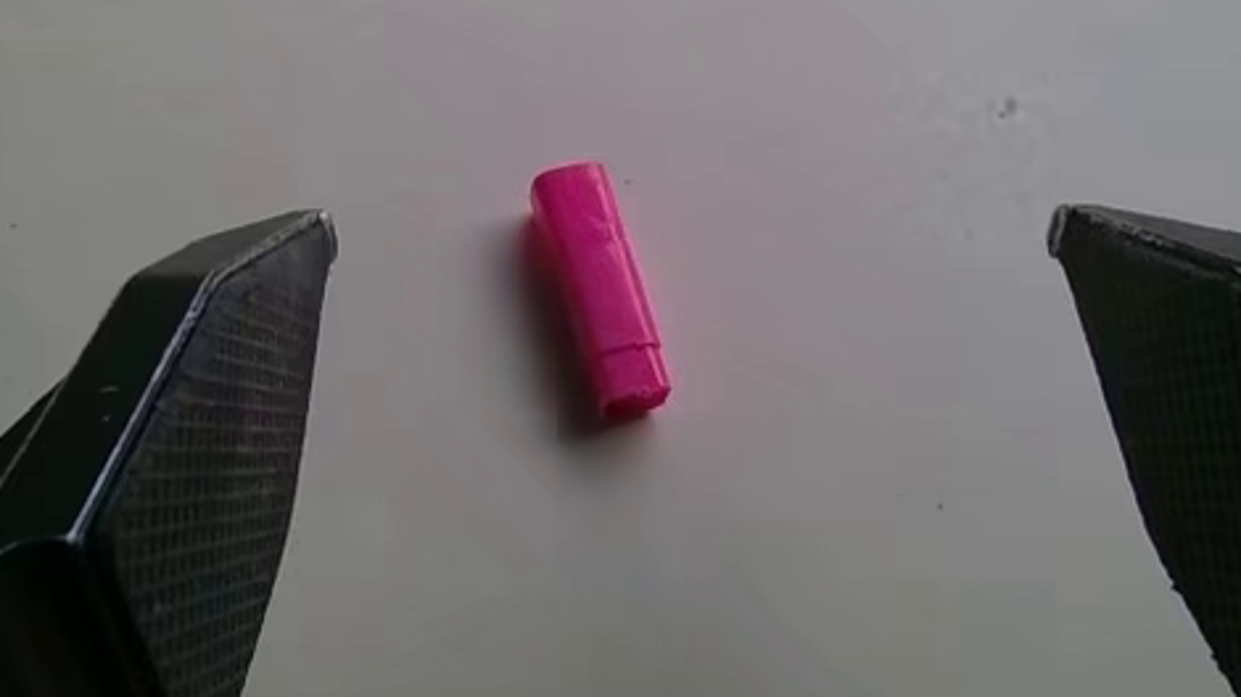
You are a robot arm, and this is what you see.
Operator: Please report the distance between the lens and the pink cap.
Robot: Around 14.0 centimetres.
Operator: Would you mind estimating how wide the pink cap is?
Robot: Around 1.0 centimetres.
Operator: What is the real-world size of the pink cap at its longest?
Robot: Around 3.6 centimetres.
